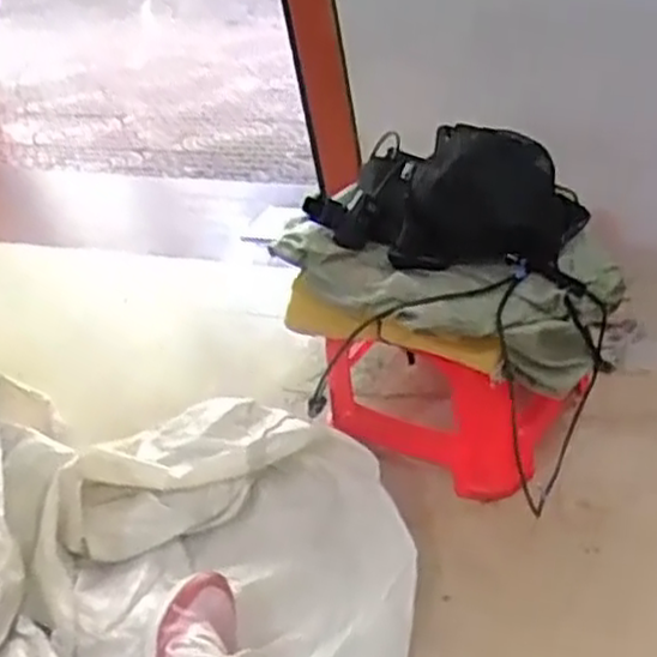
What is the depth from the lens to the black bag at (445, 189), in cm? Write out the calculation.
Edge pixels: (301, 208), (574, 192)
Physical span across the view ~ 32.6 cm
Apparent span = sqrt((574 - 301)**2 + (208 - 192)**2) = 273 px
Focal length ~ 860 px
Distance from the camera = focal length * physical span / apparent span = 860 * 32.6 / 273 = 102.7 cm
